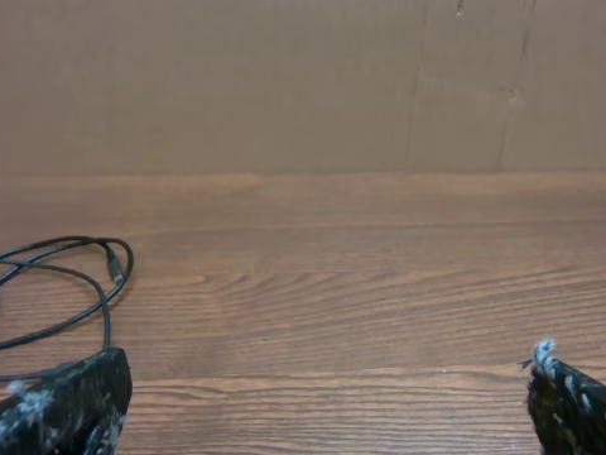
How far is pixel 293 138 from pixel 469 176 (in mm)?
266

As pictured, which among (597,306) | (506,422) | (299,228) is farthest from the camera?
(299,228)

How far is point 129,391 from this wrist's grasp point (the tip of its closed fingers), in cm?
4.8

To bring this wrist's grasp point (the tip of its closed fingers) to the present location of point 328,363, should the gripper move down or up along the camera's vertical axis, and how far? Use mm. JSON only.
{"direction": "down", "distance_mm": 68}

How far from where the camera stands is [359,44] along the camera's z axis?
537mm

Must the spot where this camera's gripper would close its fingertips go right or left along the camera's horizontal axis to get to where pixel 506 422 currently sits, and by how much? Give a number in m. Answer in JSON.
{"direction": "right", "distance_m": 0.126}

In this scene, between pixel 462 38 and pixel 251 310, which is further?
pixel 462 38

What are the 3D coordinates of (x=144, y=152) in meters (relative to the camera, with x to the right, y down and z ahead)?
(-0.228, -0.109, 0.614)

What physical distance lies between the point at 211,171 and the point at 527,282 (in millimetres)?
452

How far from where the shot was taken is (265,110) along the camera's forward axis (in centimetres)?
58.2

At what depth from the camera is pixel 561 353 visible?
11.89 inches

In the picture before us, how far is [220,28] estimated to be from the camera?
531 mm

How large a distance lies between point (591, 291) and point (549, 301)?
0.157 ft

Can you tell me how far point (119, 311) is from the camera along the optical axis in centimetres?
36.5

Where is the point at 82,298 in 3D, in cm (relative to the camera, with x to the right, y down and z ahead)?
(-19.6, 6.4, 38.1)

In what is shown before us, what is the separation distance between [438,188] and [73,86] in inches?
20.17

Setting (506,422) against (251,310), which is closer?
(506,422)

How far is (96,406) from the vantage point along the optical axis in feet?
0.280

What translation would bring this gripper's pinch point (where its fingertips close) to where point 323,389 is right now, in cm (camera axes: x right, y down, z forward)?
(0.8, 7.9, 19.0)

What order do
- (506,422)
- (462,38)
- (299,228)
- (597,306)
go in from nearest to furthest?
(506,422)
(597,306)
(299,228)
(462,38)

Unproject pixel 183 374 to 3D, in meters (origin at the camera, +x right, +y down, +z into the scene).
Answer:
(-0.085, 0.106, 0.302)

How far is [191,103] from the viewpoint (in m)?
0.578

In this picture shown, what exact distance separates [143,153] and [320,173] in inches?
10.18

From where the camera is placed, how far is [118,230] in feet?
1.588

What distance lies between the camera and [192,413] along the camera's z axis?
0.274 m

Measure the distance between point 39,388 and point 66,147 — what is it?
0.627 meters

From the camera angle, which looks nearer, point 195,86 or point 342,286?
point 342,286
